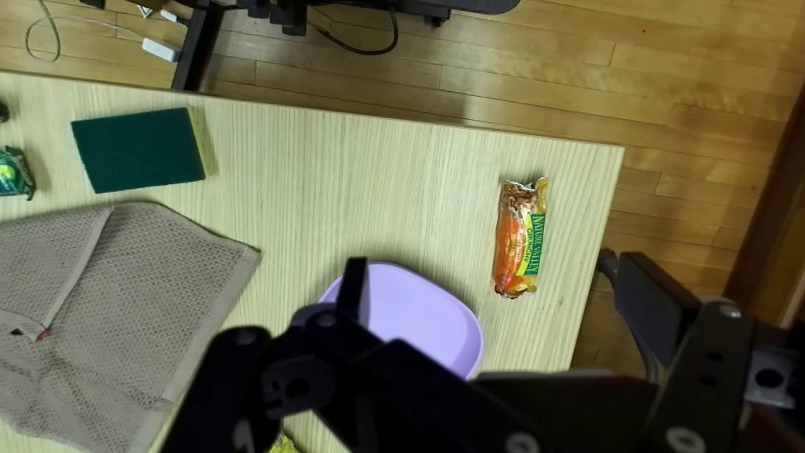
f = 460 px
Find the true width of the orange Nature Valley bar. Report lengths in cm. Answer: Probably around 4.8 cm.
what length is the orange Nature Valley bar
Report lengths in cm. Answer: Best guess, 12.2 cm.
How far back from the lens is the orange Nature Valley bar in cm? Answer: It's 45.7 cm away.
